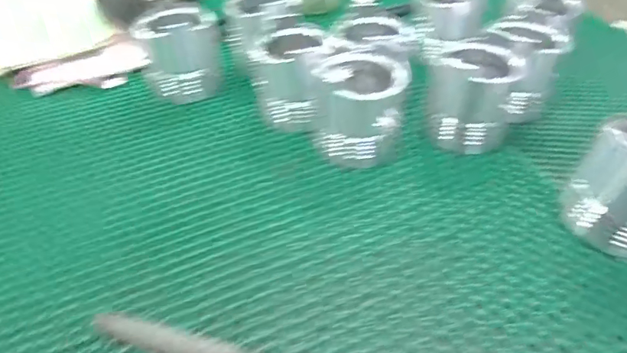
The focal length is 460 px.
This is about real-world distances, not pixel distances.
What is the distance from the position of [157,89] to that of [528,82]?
16.69 inches

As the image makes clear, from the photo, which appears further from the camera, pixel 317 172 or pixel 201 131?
pixel 201 131

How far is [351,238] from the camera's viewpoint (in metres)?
0.394

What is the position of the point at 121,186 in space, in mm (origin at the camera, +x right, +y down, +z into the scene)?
(-186, 10, 447)

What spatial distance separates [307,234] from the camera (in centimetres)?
40.2

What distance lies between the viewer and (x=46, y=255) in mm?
386

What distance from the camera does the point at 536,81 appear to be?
1.668ft

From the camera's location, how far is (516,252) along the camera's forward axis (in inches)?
14.88

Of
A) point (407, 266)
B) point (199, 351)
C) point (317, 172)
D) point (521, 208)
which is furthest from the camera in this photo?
point (317, 172)

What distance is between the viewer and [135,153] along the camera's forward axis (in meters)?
0.485

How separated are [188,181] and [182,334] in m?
0.166

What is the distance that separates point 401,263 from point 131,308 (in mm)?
212

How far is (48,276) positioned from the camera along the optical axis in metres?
0.373

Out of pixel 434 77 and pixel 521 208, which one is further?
pixel 434 77

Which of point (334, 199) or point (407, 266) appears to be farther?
point (334, 199)

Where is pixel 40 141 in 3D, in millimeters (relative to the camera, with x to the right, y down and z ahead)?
(-298, -38, 503)

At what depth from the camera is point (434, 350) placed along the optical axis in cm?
31.9

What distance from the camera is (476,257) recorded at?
0.373 metres

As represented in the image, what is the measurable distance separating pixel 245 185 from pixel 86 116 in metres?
0.228

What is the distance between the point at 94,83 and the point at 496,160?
477 mm

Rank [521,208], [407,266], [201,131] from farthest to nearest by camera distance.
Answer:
[201,131]
[521,208]
[407,266]

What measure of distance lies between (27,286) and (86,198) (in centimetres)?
9.8

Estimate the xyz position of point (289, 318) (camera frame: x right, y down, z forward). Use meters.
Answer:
(-0.018, 0.105, 0.339)
